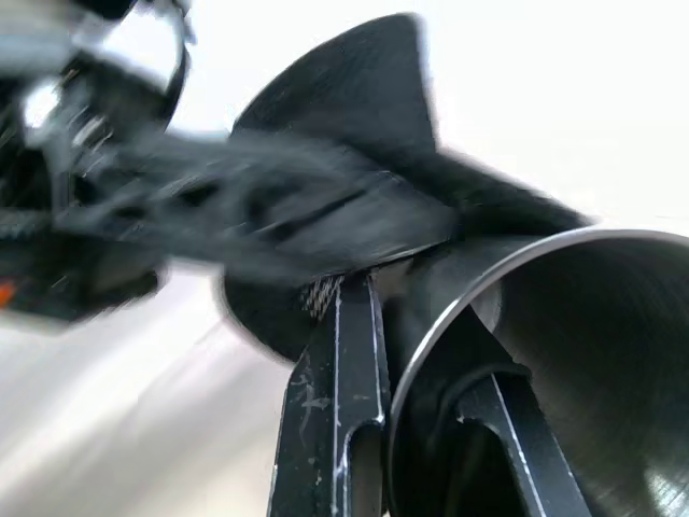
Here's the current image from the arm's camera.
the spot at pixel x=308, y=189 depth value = 8 cm
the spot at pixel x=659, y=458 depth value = 8 cm
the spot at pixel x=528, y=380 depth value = 6 cm
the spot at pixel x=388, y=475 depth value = 6 cm
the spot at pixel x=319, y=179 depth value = 8 cm
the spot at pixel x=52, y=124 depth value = 9 cm
